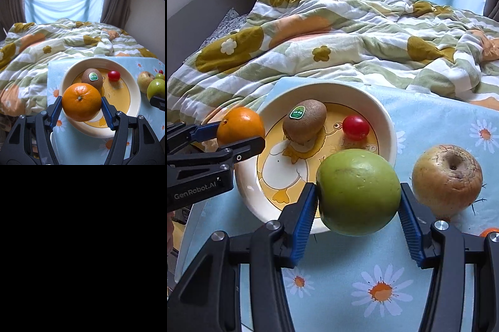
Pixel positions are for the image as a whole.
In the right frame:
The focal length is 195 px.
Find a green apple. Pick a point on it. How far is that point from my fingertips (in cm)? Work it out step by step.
Where the fingertips would meet: pixel (356, 193), depth ≈ 12.9 cm
Green apple: pixel (358, 192), depth ≈ 9.4 cm
Ahead = object depth - fingertip depth = 9.4 - 12.9 = -3.5 cm
Right of the fingertips ≈ 0.1 cm
Down from the fingertips ≈ -1.0 cm
Distance = sqrt(ahead^2 + right^2 + down^2) = sqrt((-3.5)^2 + 0.1^2 + (-1.0)^2) = 3.6 cm
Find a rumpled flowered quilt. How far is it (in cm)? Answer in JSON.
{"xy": [370, 50], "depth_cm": 61.7}
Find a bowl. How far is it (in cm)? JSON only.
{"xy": [387, 119], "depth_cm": 21.8}
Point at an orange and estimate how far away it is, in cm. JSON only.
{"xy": [240, 126], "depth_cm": 16.7}
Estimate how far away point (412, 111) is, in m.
0.266
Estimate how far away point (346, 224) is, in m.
0.097
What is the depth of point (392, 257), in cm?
17.3
